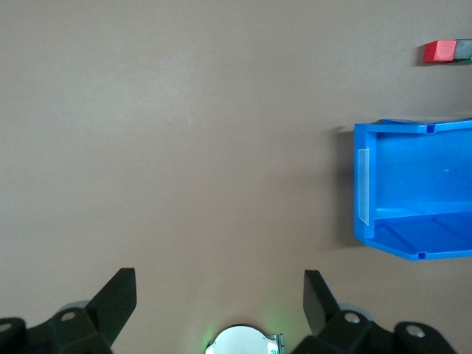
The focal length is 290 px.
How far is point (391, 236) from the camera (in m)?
0.57
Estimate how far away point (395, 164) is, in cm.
60.3
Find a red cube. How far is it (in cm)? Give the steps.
Location: (438, 51)
Edges: (439, 40), (439, 62)
Size in pixels = 62 - 40 = 22 px
True size ~ 3.8 cm
Distance = focal length * true size / size in pixels = 290 * 3.8 / 22 = 50.1 cm
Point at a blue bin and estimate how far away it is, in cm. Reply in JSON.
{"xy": [414, 165], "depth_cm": 60.1}
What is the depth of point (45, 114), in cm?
59.2
